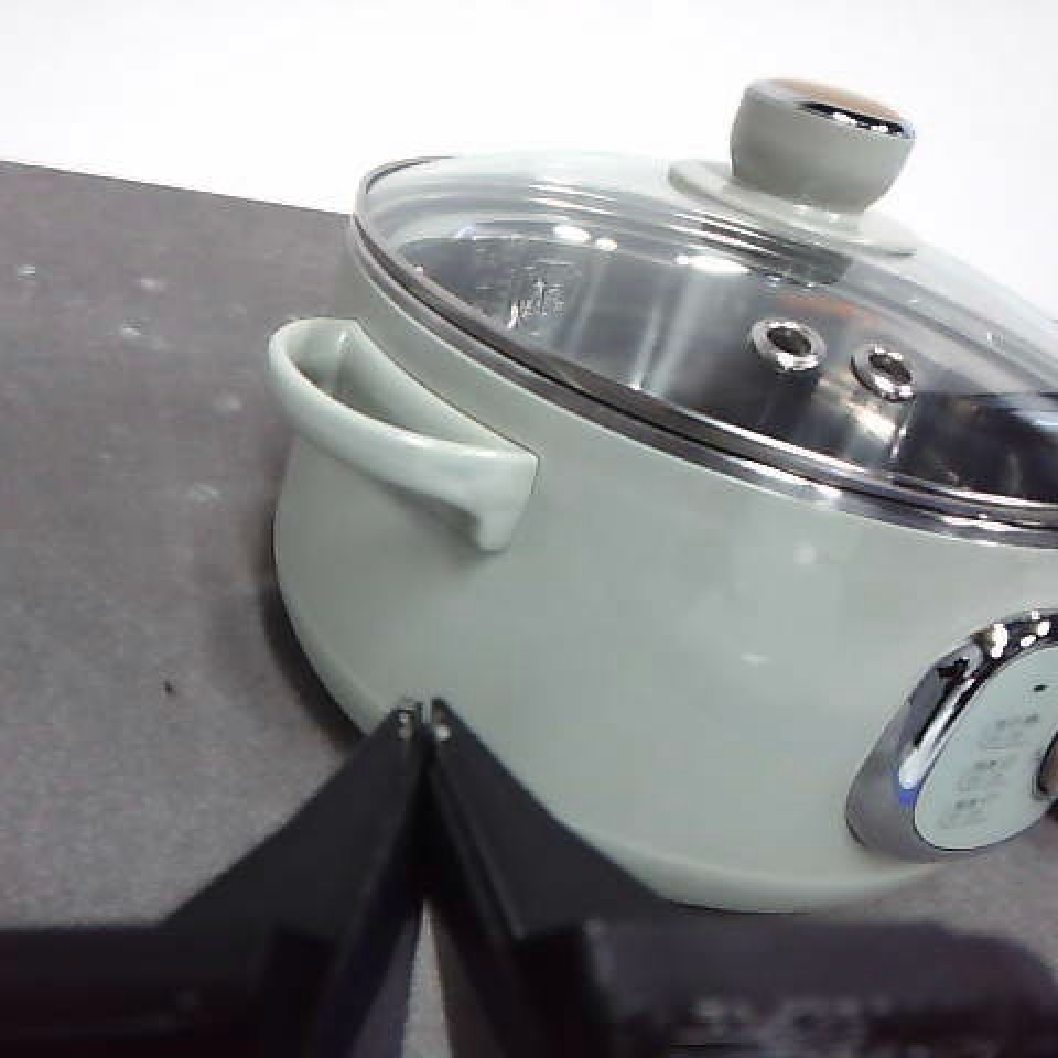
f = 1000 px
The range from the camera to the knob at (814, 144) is 0.256 metres.
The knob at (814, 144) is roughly 0.044 metres across.
